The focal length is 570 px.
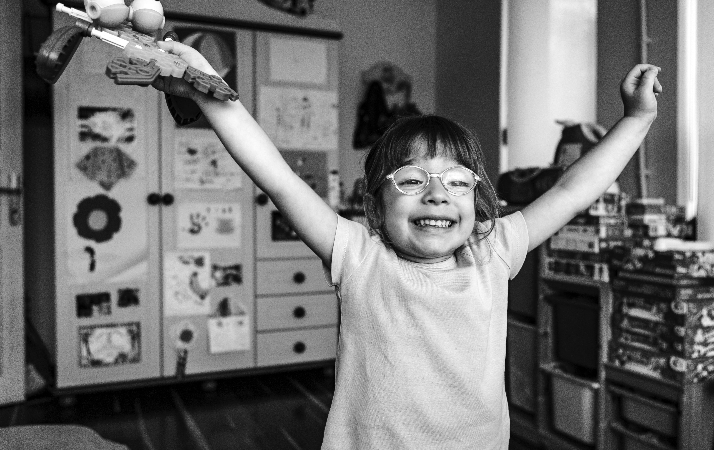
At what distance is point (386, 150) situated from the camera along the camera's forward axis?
0.89 metres

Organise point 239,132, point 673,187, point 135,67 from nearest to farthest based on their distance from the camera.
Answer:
1. point 135,67
2. point 239,132
3. point 673,187

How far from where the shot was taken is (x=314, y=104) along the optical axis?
290cm

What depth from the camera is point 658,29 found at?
2.26m

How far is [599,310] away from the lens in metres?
1.82

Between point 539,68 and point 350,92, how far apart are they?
4.92 feet

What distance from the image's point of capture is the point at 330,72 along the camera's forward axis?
2.94 metres

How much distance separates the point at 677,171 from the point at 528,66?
722 mm

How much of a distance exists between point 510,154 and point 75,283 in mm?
1998

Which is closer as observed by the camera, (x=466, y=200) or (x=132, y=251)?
(x=466, y=200)

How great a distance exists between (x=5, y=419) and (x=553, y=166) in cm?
237

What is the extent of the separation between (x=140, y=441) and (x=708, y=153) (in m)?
2.20

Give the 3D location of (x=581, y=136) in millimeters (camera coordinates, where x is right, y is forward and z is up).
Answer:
(812, 2062, 321)

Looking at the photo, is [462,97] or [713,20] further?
[462,97]

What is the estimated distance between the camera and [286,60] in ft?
9.30

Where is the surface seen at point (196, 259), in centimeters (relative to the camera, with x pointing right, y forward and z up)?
(-76, 270, -17)

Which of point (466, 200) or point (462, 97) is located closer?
point (466, 200)

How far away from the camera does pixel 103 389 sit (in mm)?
2564

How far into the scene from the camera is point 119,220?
257cm

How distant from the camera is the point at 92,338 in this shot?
2.54 meters

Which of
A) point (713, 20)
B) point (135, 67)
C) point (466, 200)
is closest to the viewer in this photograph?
point (135, 67)

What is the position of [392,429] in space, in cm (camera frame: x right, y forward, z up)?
(5, 77, -28)

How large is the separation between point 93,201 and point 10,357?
29.9 inches
